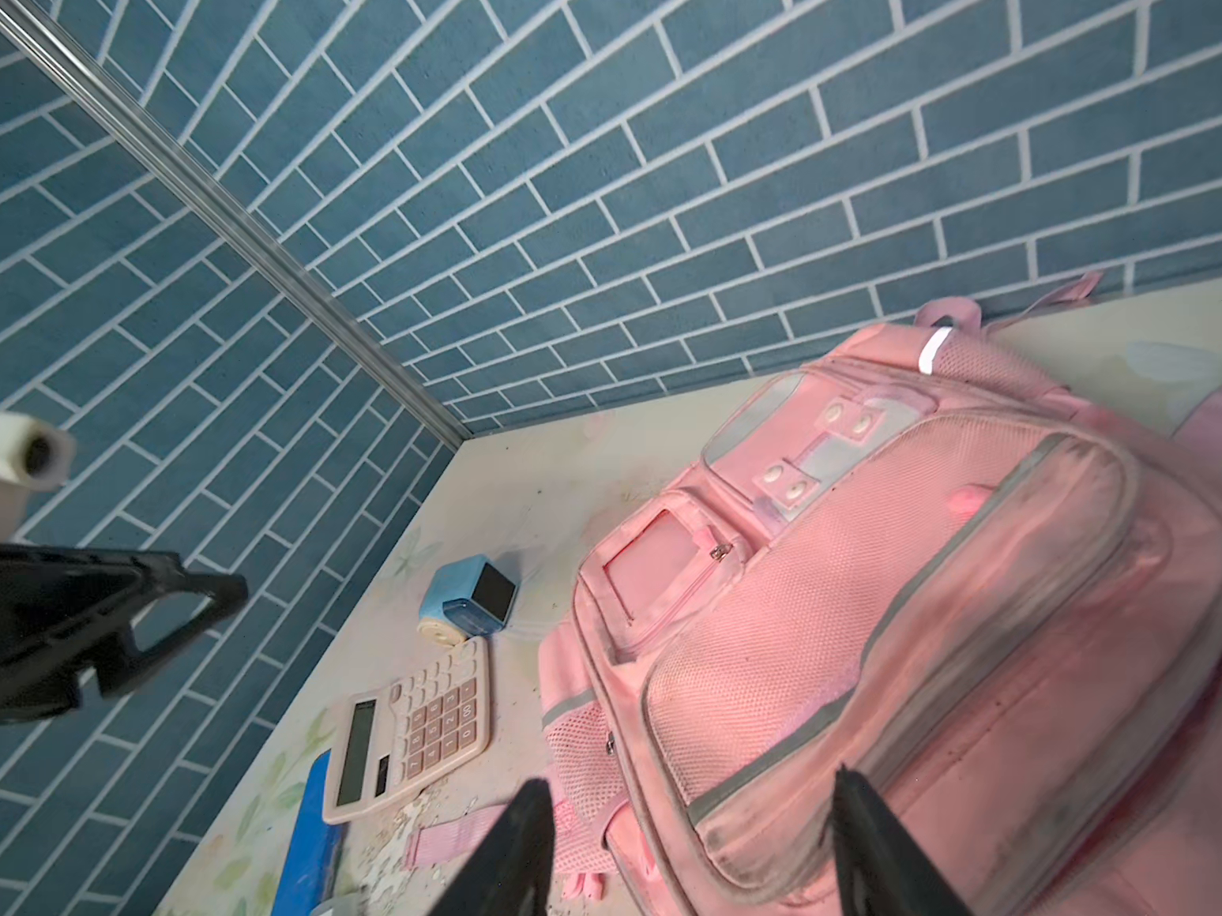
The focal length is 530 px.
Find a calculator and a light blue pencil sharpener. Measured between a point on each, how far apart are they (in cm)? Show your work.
Calculator: at (412, 732), depth ≈ 48.6 cm
Light blue pencil sharpener: at (468, 602), depth ≈ 51.7 cm
Gap across the image ≈ 11.2 cm
Depth gap = 51.7 − 48.6 = 3.1 cm
Total distance = √(gap across the image² + depth gap²) = √(11.2² + 3.1²) = 11.6 cm
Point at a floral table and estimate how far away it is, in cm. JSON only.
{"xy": [539, 491], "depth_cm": 66.9}
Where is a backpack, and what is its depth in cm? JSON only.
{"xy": [938, 657], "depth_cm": 19.2}
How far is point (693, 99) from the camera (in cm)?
42.2
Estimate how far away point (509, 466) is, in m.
0.749
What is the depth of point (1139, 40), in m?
0.319
